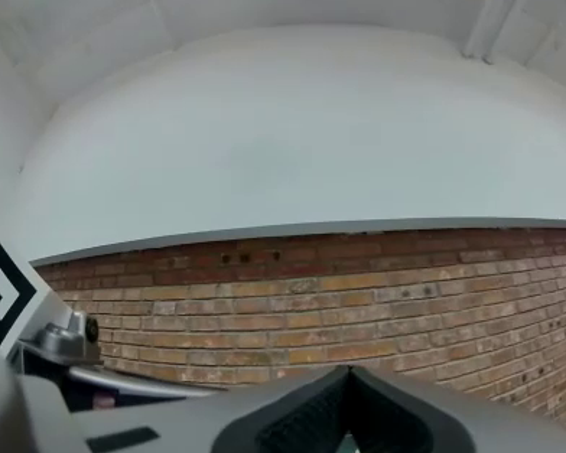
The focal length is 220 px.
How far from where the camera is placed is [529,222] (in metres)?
0.54

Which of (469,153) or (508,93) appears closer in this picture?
(469,153)

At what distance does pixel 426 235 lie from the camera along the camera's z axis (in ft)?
2.34

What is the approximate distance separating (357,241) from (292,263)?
0.823ft

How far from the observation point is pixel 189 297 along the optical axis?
818 millimetres

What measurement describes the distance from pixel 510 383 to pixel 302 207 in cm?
103.5

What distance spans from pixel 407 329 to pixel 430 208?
429 mm

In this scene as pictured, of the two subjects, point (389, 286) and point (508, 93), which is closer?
point (389, 286)

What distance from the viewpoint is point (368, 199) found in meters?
0.67

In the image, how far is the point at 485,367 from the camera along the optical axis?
17.64 inches

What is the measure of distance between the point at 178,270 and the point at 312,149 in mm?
698

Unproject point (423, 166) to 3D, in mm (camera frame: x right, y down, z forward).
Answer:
(503, -243, 693)

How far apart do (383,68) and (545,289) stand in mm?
1416

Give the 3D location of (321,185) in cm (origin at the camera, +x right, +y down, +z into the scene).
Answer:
(12.4, -14.0, 73.3)

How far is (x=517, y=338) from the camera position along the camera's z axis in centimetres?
44.5

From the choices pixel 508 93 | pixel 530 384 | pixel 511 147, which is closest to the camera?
pixel 530 384

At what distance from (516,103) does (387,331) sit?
5.284 feet

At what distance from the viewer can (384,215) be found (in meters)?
0.64

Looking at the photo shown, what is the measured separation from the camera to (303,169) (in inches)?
30.54

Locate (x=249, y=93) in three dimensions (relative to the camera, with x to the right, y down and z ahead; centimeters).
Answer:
(-19.4, -65.7, 106.1)

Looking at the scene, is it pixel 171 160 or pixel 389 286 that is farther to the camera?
pixel 171 160

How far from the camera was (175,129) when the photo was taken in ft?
3.43

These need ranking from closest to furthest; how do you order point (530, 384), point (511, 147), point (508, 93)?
point (530, 384) < point (511, 147) < point (508, 93)
